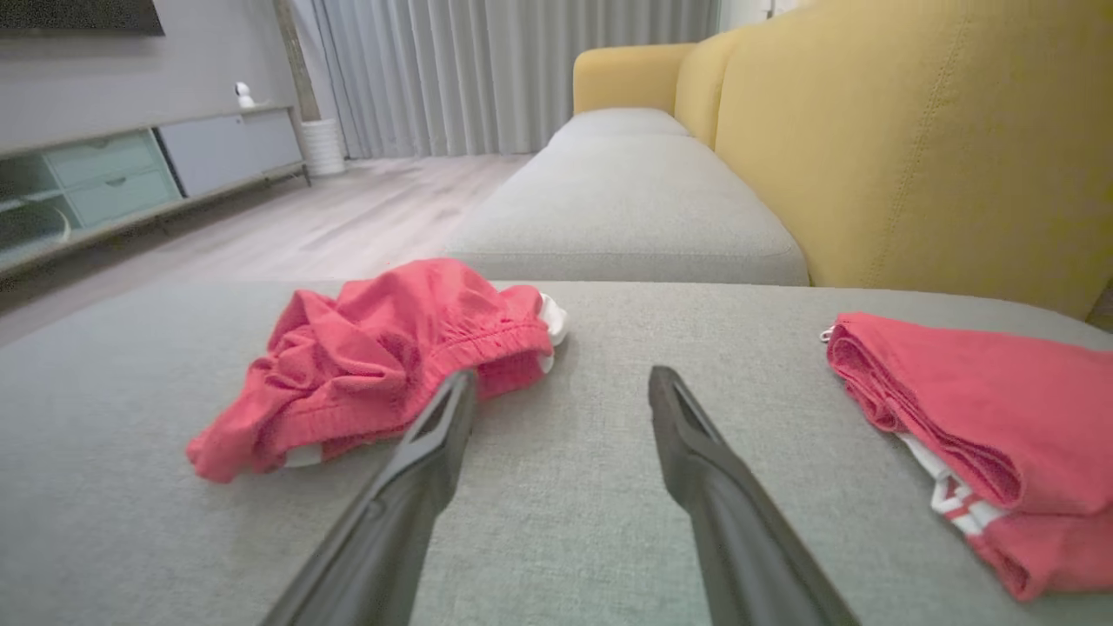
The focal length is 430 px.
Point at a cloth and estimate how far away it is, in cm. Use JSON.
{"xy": [365, 349], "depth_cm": 20.5}
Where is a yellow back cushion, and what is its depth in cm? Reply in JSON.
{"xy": [914, 137], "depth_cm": 44.9}
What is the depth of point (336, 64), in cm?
342.3
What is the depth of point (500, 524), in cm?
18.9
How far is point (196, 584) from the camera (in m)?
0.176
